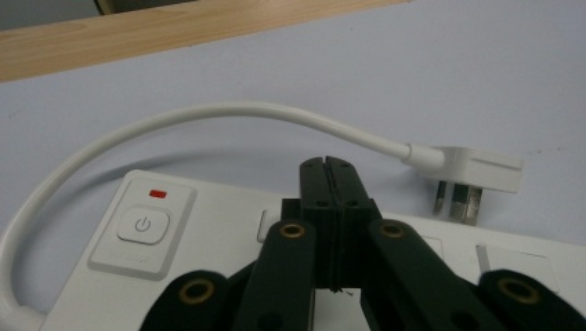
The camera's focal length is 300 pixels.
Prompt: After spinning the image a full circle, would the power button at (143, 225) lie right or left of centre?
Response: left

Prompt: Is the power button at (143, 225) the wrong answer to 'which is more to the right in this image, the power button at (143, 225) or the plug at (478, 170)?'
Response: yes

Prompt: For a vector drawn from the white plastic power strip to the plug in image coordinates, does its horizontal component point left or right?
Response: right

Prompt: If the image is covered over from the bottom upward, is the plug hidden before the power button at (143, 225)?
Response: no

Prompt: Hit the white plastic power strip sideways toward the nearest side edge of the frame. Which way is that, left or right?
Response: left

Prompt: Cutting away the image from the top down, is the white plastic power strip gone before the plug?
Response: no

